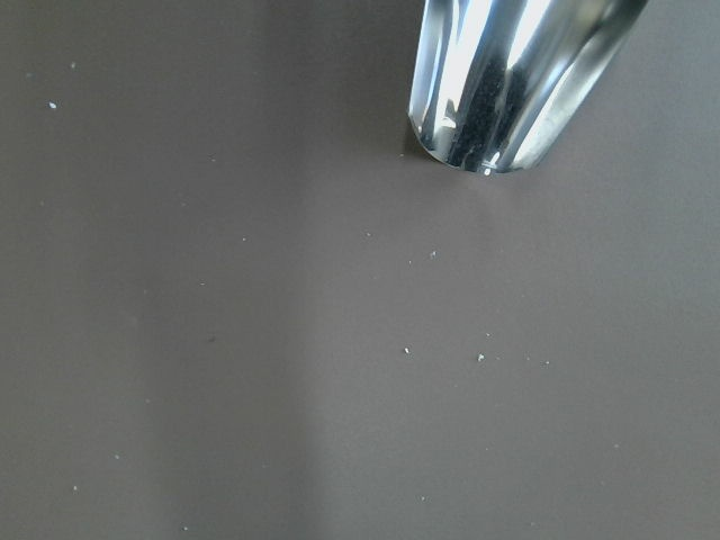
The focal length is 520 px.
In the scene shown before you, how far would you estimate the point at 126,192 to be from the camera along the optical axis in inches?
10.77

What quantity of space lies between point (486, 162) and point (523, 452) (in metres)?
0.162

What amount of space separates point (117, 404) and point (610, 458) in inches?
10.90

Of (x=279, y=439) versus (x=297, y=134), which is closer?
(x=297, y=134)

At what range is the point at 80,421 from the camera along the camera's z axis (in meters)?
0.291

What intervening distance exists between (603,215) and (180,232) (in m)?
0.223

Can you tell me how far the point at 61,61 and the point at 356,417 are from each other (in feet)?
0.796

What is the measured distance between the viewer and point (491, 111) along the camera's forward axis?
0.245 m

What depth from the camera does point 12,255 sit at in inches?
10.98

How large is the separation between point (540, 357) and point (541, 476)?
0.070 m

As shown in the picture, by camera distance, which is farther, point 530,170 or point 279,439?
point 279,439

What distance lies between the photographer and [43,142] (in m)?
0.271

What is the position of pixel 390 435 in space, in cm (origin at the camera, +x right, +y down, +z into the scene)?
(1.6, 9.4, 29.0)

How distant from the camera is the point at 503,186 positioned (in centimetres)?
27.1

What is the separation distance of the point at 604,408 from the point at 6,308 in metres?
0.333

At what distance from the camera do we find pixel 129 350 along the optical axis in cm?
28.5

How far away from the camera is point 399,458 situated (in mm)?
292

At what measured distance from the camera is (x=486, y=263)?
27.7cm

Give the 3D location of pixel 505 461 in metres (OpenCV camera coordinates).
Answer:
(0.081, 0.109, 0.292)

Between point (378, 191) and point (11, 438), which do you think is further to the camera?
point (11, 438)

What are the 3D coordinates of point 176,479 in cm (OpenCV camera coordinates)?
(-10.5, 12.0, 29.5)
